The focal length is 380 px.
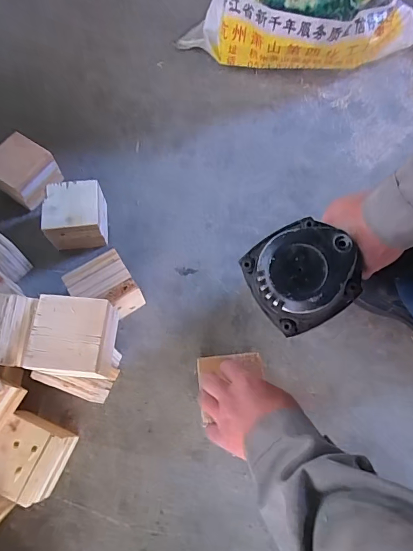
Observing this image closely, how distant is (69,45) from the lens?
1.057 meters

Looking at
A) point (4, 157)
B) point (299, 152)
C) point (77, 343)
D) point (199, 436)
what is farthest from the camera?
point (299, 152)

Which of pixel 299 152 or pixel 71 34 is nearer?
pixel 299 152

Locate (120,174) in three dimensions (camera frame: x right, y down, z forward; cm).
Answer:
(-17.0, -20.0, 75.9)

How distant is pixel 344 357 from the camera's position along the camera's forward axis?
631mm

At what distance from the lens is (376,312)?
659 mm

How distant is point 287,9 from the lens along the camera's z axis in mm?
705

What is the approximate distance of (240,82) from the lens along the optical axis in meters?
0.860

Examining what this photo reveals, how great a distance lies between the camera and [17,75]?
84.6 cm

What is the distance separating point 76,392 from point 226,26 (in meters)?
0.743

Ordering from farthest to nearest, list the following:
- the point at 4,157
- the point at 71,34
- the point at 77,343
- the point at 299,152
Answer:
the point at 71,34 > the point at 299,152 > the point at 4,157 > the point at 77,343

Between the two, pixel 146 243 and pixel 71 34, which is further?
pixel 71 34

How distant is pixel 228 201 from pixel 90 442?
485 mm

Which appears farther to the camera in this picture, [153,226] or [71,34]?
[71,34]

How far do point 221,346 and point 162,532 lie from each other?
0.920 feet

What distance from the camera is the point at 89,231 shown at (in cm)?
65.8

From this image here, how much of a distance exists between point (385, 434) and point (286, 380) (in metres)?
0.168

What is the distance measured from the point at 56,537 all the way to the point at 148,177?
61.2cm

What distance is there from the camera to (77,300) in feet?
1.590

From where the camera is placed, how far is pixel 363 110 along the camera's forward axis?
0.831 m

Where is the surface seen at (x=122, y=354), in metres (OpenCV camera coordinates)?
(-0.138, 0.130, 0.630)

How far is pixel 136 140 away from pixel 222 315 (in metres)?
0.406

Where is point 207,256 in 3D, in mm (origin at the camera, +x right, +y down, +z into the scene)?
(2, -34, 698)
